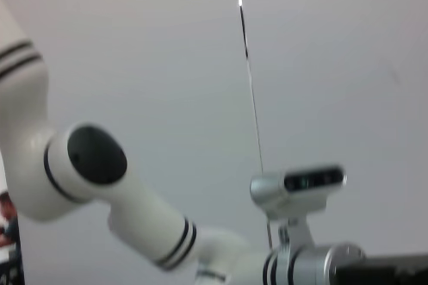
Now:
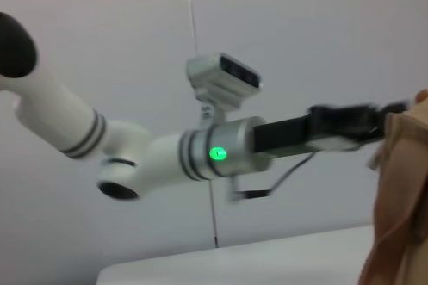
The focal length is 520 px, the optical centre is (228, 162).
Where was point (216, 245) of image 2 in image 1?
out of view
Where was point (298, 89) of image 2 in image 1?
[367, 190]
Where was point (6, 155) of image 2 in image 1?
[80, 257]
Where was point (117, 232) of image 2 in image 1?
out of view
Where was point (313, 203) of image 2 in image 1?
out of view
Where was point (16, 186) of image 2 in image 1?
out of view
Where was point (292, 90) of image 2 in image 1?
[360, 192]
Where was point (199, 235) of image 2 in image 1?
out of view
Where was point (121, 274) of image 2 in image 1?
out of view
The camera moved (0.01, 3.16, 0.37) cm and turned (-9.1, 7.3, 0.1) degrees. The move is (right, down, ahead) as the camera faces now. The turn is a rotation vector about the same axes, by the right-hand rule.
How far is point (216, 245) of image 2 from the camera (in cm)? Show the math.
In image 1: out of view, so can't triangulate
Depth by eye ≈ 88.6 cm
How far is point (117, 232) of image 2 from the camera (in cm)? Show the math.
In image 1: out of view, so can't triangulate
Depth by eye ≈ 85.6 cm
